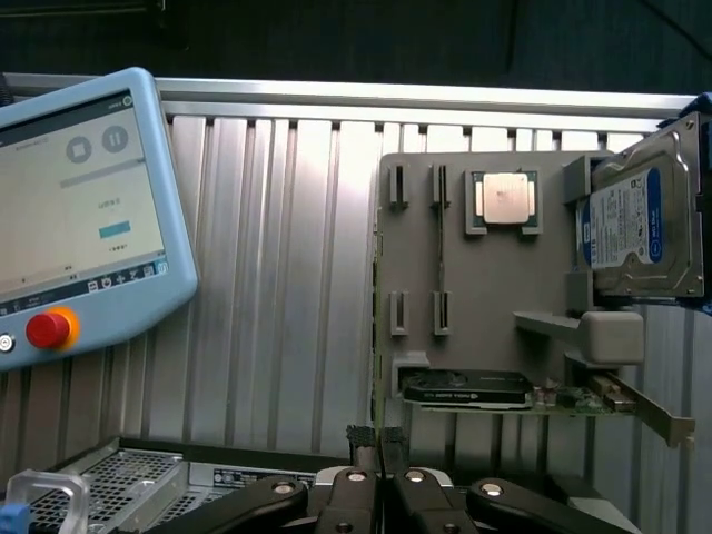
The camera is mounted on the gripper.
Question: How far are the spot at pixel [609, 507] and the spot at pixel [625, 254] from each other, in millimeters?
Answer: 181 mm

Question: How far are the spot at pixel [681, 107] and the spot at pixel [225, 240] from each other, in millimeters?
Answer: 427 mm

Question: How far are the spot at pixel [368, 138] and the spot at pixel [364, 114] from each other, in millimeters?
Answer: 23 mm

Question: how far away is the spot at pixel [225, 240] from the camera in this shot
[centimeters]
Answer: 40.4 cm

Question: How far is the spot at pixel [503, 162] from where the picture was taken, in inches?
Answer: 15.2 in

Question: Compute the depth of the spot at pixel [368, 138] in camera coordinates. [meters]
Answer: 0.402 m

